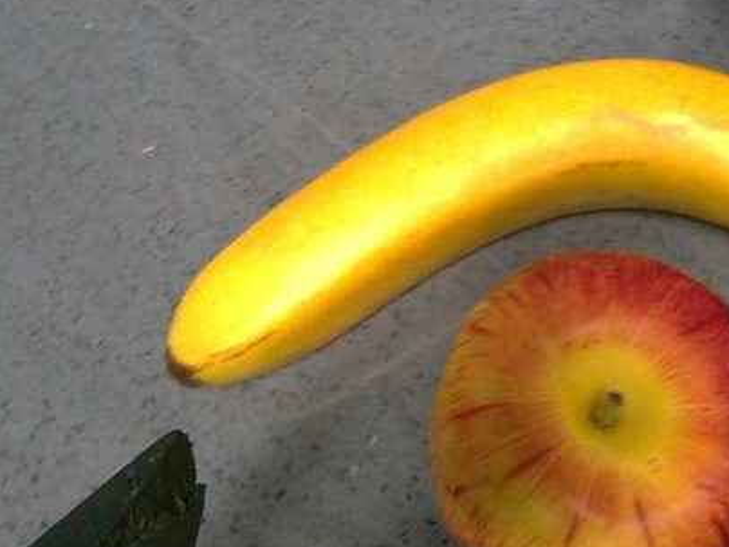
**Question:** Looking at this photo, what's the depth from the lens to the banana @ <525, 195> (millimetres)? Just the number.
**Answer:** 188

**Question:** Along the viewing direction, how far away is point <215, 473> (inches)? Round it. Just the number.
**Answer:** 8

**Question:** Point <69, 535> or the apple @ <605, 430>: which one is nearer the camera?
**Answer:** point <69, 535>

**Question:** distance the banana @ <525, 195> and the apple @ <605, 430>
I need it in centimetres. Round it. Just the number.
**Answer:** 8

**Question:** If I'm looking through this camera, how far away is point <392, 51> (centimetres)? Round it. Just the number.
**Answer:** 27

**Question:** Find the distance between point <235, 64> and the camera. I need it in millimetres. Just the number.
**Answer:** 280

